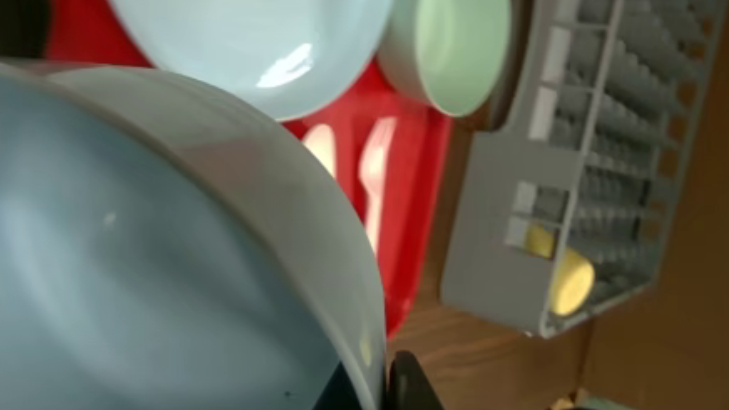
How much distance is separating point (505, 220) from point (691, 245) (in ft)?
1.860

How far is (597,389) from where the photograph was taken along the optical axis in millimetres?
986

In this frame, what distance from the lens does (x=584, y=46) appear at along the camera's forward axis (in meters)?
0.444

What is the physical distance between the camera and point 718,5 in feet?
2.510

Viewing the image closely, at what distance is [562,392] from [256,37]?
2.811ft

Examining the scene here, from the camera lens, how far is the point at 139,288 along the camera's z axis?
0.145m

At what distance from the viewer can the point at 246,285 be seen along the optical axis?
0.453 ft

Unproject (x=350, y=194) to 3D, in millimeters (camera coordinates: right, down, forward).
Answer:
(-10, -7, 377)

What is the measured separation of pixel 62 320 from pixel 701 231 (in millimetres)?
949

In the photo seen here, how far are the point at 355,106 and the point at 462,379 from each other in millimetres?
366

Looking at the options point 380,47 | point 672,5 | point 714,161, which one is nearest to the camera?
point 380,47

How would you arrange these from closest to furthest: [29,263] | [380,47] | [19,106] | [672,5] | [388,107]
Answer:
1. [19,106]
2. [29,263]
3. [380,47]
4. [388,107]
5. [672,5]

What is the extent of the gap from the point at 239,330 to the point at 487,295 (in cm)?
37.8

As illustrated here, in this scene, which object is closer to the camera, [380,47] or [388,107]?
[380,47]

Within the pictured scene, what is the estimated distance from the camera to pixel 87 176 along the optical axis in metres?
0.127

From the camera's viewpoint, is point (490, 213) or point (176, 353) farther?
point (490, 213)

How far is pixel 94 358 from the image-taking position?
146 millimetres

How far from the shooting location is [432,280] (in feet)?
1.651

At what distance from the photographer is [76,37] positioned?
22.6 cm

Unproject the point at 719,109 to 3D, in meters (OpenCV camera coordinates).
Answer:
(0.561, -0.150, 0.826)

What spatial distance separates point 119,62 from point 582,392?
1.010 m

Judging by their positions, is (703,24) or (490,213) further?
(703,24)

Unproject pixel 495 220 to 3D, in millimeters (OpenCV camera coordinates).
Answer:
(118, 13, 486)
